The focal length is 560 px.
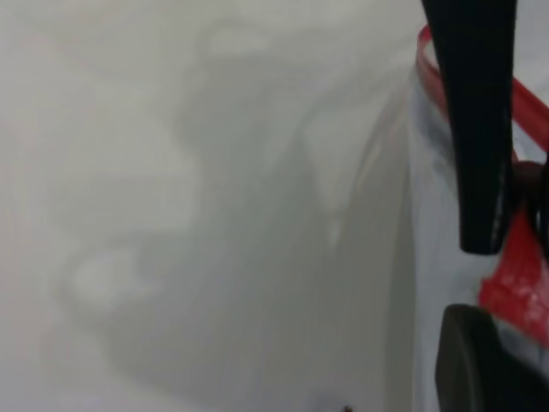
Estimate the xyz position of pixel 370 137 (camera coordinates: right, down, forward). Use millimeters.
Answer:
(62, -44, 360)

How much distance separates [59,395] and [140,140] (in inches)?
6.06

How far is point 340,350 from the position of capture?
0.276 m

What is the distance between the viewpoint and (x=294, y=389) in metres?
0.263

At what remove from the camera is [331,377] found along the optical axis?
10.55 inches

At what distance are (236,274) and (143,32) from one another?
0.201 meters

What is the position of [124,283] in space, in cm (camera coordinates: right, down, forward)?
(-7.7, 4.0, 28.6)

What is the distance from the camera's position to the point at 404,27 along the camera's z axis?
0.425 metres

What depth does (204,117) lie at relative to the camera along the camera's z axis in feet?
1.169

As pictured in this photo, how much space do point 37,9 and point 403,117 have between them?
10.43 inches

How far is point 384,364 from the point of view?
27.4 cm

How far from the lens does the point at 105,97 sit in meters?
0.358

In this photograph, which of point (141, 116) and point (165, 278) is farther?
point (141, 116)

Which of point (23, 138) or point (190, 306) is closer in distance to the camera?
point (190, 306)

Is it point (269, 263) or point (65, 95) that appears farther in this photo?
point (65, 95)

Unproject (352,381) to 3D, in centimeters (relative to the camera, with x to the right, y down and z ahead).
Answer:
(3.7, 8.4, 26.8)

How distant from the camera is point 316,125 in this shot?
36.1 centimetres

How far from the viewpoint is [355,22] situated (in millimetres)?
423

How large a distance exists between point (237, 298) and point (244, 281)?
0.010 m

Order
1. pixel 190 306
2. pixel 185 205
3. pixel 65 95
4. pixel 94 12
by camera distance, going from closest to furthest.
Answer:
1. pixel 190 306
2. pixel 185 205
3. pixel 65 95
4. pixel 94 12

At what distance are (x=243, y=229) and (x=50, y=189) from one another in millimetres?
109

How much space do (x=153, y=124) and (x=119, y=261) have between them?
9.8 centimetres

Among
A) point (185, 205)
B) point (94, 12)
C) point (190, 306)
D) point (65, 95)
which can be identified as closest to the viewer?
point (190, 306)
